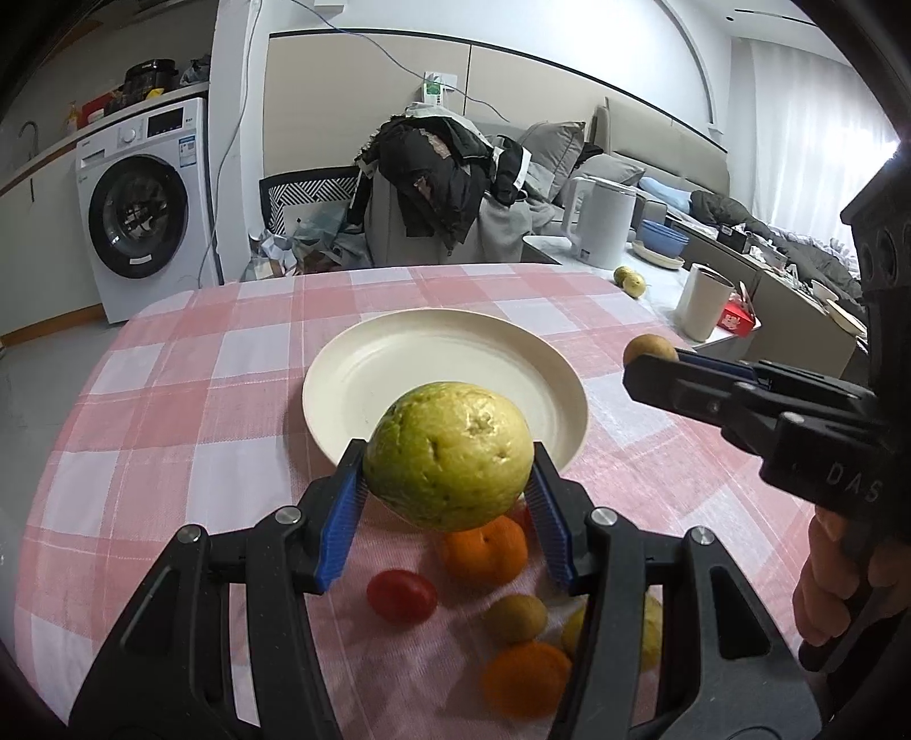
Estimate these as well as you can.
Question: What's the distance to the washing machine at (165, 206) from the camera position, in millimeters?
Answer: 937 millimeters

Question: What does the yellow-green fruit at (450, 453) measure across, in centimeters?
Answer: 5 centimeters

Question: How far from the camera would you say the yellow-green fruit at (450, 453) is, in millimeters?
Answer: 93 millimeters

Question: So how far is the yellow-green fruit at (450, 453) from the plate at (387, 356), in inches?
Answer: 8 inches

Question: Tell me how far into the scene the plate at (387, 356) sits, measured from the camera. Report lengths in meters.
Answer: 0.29 meters

